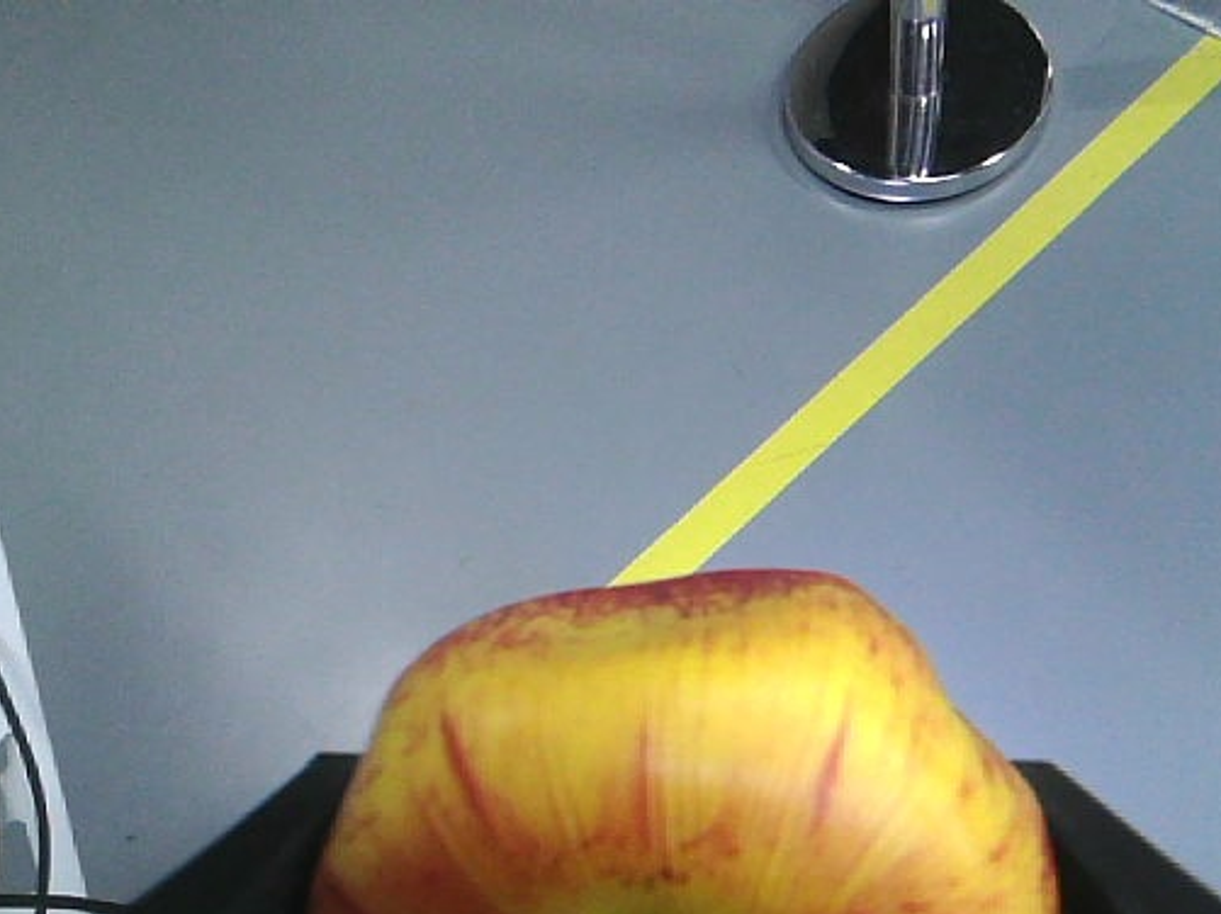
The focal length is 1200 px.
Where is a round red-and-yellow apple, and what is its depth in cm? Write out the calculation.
Pixel: (684, 886)
Edges: (319, 869), (1051, 869)
Span in the image = 1051 − 319 = 732 px
Actual span ≈ 6.0 cm
Depth = focal length × actual span ÷ span in the image = 1200 × 6.0 ÷ 732 = 9.8 cm
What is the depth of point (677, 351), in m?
1.349
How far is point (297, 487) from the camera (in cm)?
133.0
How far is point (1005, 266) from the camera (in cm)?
133.7
